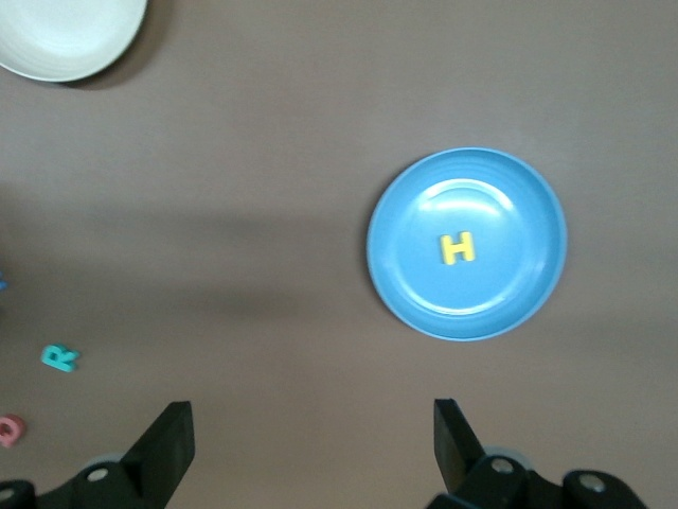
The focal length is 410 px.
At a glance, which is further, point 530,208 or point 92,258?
point 92,258

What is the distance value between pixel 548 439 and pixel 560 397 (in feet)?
0.175

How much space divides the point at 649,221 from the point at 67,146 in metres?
0.627

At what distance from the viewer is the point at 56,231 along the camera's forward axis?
0.452 metres

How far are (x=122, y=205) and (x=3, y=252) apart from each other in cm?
15.2

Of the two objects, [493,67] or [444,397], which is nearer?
[493,67]

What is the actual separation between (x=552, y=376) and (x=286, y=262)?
32.4 cm

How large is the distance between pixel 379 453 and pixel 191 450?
38.0cm

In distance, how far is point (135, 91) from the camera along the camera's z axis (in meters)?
0.427

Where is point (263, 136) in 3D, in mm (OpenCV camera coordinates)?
(-82, -126, 429)

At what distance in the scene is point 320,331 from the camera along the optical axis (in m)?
0.459

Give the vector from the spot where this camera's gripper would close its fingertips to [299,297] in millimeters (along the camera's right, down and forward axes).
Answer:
(-36, -14, 290)

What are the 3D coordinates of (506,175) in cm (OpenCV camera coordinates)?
(16.9, -8.2, 41.5)

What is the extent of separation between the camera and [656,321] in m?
0.444

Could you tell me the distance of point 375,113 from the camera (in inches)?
16.61

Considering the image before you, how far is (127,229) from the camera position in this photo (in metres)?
0.449

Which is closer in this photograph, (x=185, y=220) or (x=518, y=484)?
(x=518, y=484)

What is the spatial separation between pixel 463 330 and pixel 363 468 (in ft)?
0.676

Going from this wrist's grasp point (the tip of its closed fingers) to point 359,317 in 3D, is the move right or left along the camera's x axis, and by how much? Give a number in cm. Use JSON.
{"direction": "right", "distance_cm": 3.1}

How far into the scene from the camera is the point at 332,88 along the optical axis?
1.377 ft

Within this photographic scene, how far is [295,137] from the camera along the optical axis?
428 mm

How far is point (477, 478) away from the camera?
100mm

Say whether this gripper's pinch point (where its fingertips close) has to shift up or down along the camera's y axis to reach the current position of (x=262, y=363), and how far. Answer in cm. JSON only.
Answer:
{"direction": "down", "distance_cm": 6.2}

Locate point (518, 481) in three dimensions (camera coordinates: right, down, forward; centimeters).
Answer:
(4.3, 5.4, 9.8)

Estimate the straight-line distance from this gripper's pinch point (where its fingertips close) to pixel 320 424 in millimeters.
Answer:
341
